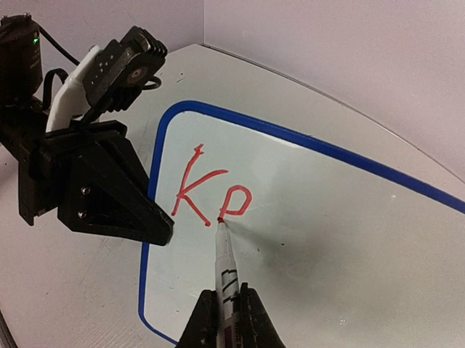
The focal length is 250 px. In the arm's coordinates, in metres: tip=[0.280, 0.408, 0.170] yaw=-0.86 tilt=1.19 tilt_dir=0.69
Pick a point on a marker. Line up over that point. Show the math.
Marker: pixel (228, 338)
Spot straight below the gripper: (233, 299)
Offset right in the picture ~ -0.002 m
Offset up in the picture ~ -0.018 m
Picture right, in the arm's axes = (cos(yaw), sin(yaw)) = (cos(-0.86), sin(-0.86)) = (0.652, -0.758)
Picture up, in the arm's axes = (-sin(yaw), cos(yaw)) = (0.758, 0.652)
Move = offset right * picture right + offset up * picture up = -0.002 * (0.652, -0.758) + (-0.018) * (0.758, 0.652) = (-0.015, -0.010) m
Target = tip + move = (0.280, 0.408) + (-0.015, -0.010) = (0.265, 0.398) m
Length of the move = sqrt((-0.015)**2 + (-0.010)**2) = 0.018 m
Lined up to begin with (within 0.02 m)? 0.018 < 0.02, so yes
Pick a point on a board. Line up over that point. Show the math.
Board: pixel (349, 246)
Spot straight below the gripper: (233, 299)
Offset right in the picture ~ 0.065 m
Offset up in the picture ~ 0.027 m
Picture right, in the arm's axes = (cos(yaw), sin(yaw)) = (cos(-0.86), sin(-0.86)) = (0.652, -0.758)
Picture up, in the arm's axes = (-sin(yaw), cos(yaw)) = (0.758, 0.652)
Move = offset right * picture right + offset up * picture up = 0.065 * (0.652, -0.758) + 0.027 * (0.758, 0.652) = (0.063, -0.032) m
Target = tip + move = (0.280, 0.408) + (0.063, -0.032) = (0.343, 0.376) m
Length of the move = sqrt(0.063**2 + (-0.032)**2) = 0.071 m
Lined up to begin with (within 0.02 m)? 0.071 >= 0.02, so no
